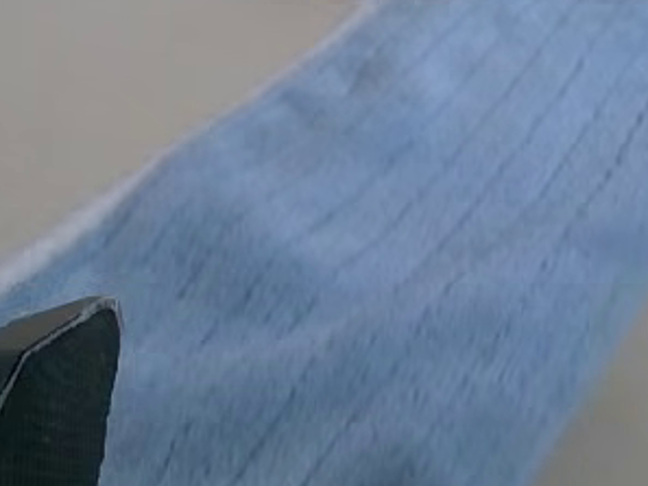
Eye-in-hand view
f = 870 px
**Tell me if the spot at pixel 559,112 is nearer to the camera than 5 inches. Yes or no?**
No

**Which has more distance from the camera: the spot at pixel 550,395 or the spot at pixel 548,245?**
The spot at pixel 548,245

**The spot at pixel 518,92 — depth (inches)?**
9.2 inches

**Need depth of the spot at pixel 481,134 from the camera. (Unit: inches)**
8.6 inches

